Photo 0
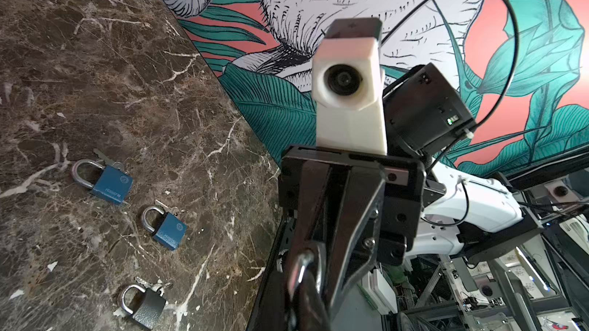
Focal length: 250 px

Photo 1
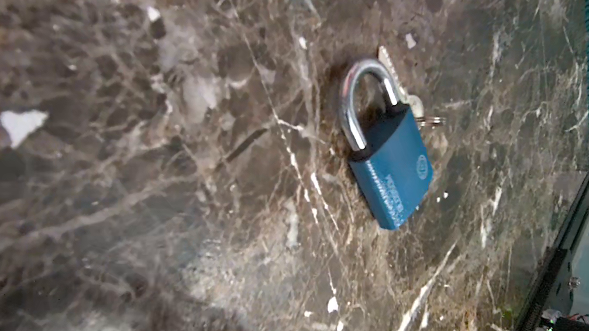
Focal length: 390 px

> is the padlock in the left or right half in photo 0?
left
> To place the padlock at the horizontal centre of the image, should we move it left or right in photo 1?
left
